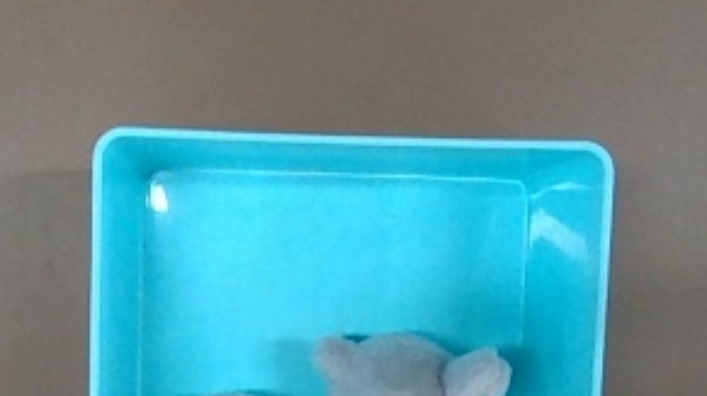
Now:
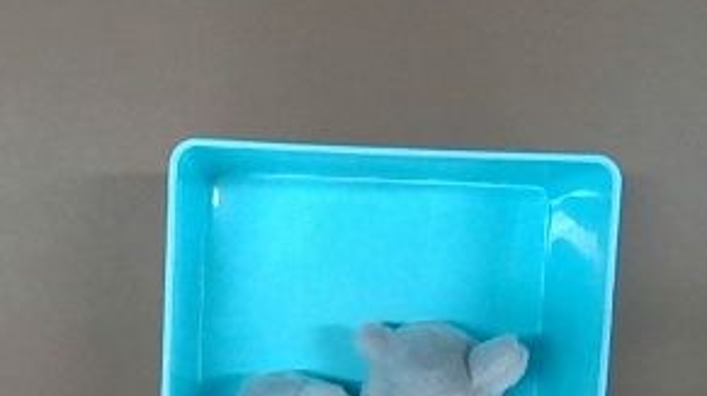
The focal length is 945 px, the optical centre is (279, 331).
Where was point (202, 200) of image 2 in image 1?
[137, 199]
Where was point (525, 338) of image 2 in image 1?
[506, 351]
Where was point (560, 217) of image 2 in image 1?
[540, 214]
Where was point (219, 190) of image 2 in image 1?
[159, 188]
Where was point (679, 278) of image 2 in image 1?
[673, 280]
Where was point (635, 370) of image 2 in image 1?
[626, 383]
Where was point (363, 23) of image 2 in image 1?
out of view
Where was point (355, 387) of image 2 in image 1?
out of view
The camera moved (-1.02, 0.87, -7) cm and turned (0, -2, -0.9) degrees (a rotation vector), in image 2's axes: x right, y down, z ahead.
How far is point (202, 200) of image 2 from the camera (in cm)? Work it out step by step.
Match in image 1: (137, 199)
Lens distortion: small
Without the rotation = (137, 199) rotated by (0, 2, 0.9) degrees = (173, 198)
Shift in x = 173 - 202 = -29 px
Pixels from centre = 173 - 279 = -106 px
Depth = (focal length * move right - pixels from centre * move ahead) / shift = (945 * (-1.02) - (-106) * (-7)) / (-29) = (-963.9 - 742) / (-29) = -1705.9 / (-29) = 58.8 cm
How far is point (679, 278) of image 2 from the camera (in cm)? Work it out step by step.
Match in image 1: (673, 280)
Lens distortion: small
Without the rotation = (673, 280) rotated by (0, 2, 0.9) degrees = (713, 286)
Shift in x = 713 - 679 = 34 px
Pixels from centre = 713 - 279 = 434 px
Depth = (focal length * move right - pixels from centre * move ahead) / shift = (945 * (-1.02) - 434 * (-7)) / 34 = (-963.9 - (-3038)) / 34 = 2074.1 / 34 = 61.0 cm
